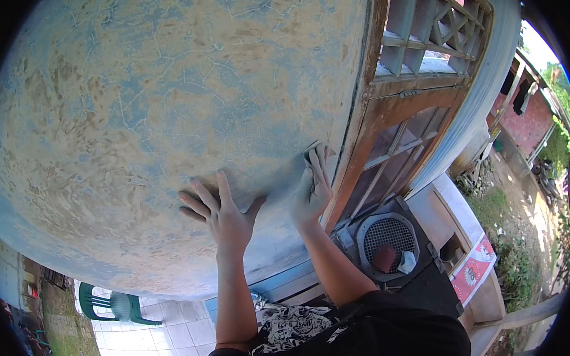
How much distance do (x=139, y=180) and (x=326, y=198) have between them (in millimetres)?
316

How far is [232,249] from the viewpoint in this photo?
0.344 meters

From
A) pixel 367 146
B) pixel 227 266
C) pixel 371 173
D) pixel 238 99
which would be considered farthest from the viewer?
pixel 371 173

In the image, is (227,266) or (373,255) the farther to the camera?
(373,255)

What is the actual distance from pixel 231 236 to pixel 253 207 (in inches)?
3.38

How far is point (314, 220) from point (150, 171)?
29.7 centimetres

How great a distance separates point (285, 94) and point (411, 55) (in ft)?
1.023

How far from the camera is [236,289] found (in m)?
0.332

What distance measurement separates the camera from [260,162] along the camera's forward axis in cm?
32.7

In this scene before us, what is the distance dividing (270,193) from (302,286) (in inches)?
48.22

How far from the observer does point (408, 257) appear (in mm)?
719

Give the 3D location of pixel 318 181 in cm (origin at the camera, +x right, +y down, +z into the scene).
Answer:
(6.0, 0.7, 34.9)

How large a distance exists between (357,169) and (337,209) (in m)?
0.240

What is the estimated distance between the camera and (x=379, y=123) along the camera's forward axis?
39.5 cm

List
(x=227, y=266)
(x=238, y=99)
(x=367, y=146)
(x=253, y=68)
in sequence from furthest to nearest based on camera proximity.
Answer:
(x=367, y=146), (x=227, y=266), (x=238, y=99), (x=253, y=68)

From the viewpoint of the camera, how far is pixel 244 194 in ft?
1.249

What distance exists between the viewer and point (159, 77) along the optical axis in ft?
0.485

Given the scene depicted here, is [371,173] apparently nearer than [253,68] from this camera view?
No

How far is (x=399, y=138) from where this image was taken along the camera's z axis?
49.3cm

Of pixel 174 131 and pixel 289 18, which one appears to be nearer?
pixel 289 18

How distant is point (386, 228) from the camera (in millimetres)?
839

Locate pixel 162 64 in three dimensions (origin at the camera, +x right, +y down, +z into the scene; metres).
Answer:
(-0.117, -0.110, 0.140)

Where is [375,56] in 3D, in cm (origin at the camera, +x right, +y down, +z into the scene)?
(14.0, -19.0, 24.0)
